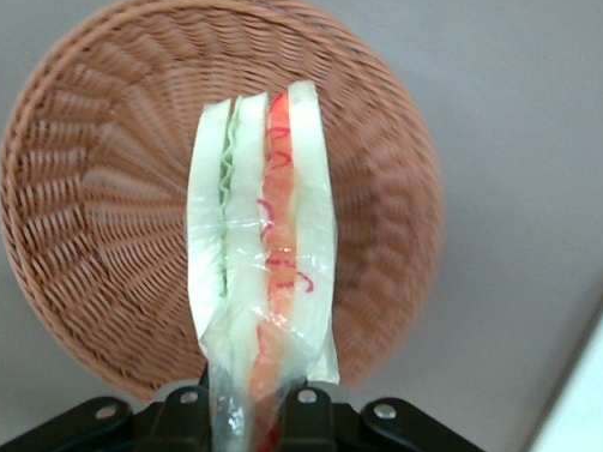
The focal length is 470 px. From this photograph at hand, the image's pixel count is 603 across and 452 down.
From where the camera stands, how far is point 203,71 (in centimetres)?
31.8

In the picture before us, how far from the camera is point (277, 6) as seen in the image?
0.865ft

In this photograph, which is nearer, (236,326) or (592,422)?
(236,326)

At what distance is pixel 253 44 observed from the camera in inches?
11.73

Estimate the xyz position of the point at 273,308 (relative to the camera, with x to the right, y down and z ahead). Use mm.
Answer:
(-8, 24, 134)

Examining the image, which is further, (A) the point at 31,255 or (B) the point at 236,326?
(A) the point at 31,255

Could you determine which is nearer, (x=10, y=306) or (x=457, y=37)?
(x=457, y=37)

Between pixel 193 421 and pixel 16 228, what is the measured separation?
0.872ft

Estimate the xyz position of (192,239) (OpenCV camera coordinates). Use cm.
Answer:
(-3.4, 0.4, 14.4)

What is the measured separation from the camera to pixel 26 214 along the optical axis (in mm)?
316

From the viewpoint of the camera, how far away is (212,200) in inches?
5.76

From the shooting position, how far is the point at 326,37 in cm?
26.7

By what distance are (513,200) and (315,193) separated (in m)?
0.25

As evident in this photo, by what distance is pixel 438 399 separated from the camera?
1.268 feet

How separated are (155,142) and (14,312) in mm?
197

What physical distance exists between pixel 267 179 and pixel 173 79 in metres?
0.21

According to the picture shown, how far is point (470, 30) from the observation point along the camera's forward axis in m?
0.31

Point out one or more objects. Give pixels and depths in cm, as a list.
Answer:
- sandwich [264,240]: 14.0 cm
